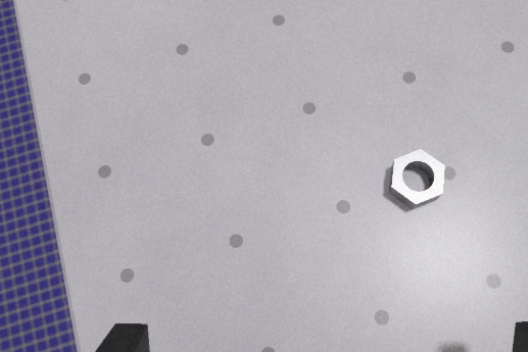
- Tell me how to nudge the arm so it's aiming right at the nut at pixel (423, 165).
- The alignment correction needed for the nut at pixel (423, 165) in the end effector's frame is 0.034 m right and 0.029 m up.
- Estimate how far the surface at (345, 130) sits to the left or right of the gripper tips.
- The left/right displacement of the surface at (345, 130) relative to the tool tip is 0.010 m right.
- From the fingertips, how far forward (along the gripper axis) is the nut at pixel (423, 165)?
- The approach-axis offset between the TCP and the nut at pixel (423, 165) is 0.058 m.
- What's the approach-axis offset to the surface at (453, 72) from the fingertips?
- The axial distance from the jaws to the surface at (453, 72) is 0.080 m.
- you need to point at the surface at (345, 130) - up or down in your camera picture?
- To point straight at the surface at (345, 130), the robot's hand shifts in its camera picture up.
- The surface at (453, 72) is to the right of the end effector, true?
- Yes.
